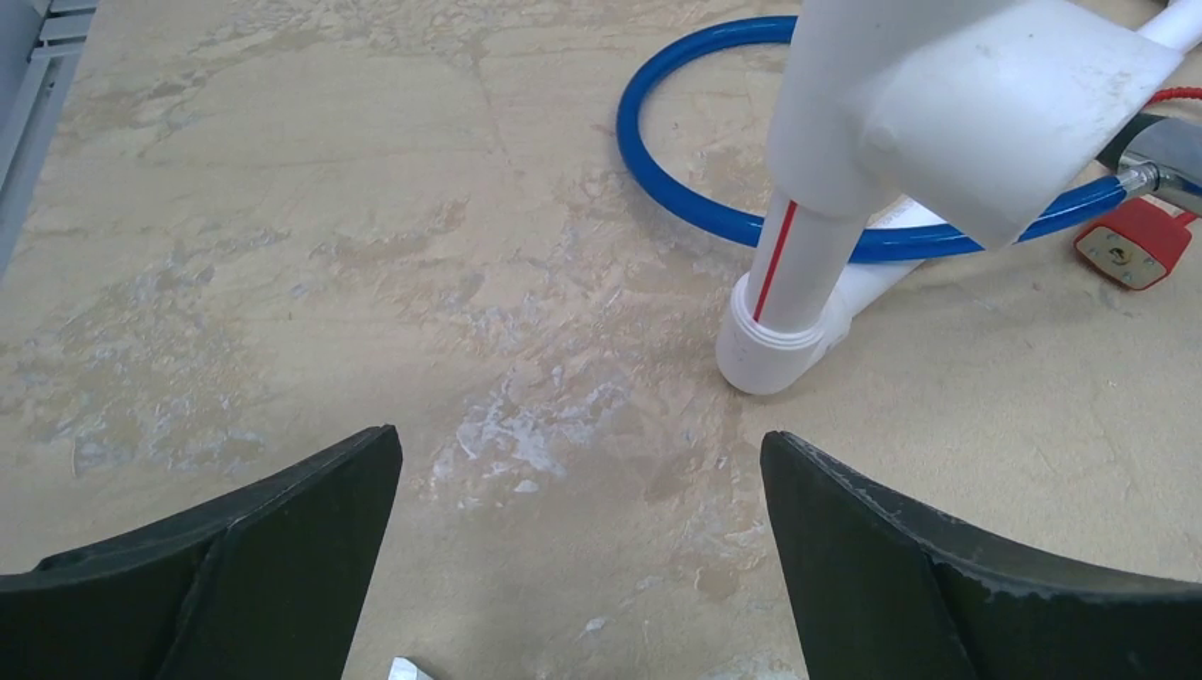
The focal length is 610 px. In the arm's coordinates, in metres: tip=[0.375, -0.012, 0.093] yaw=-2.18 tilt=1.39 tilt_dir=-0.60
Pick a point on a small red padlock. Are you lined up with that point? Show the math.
Small red padlock: at (1133, 244)
Where the gripper would land if it went straight down: (595, 529)
Offset right in the picture ≈ 0.220 m
Offset up in the picture ≈ 0.109 m
Picture right, in the arm's axes = (cos(yaw), sin(yaw)) = (cos(-2.18), sin(-2.18)) = (-0.572, -0.820)
Picture up, in the arm's axes = (-sin(yaw), cos(yaw)) = (0.820, -0.572)
Move = offset right × picture right + offset up × picture up = 0.220 × (-0.572, -0.820) + 0.109 × (0.820, -0.572) = (-0.036, -0.243) m
Target = tip + move = (0.375, -0.012) + (-0.036, -0.243) = (0.339, -0.255) m
Length of the move = √((-0.036)² + (-0.243)²) = 0.246 m
Lined up (within 0.02 m)? 0.246 ≥ 0.02, so no
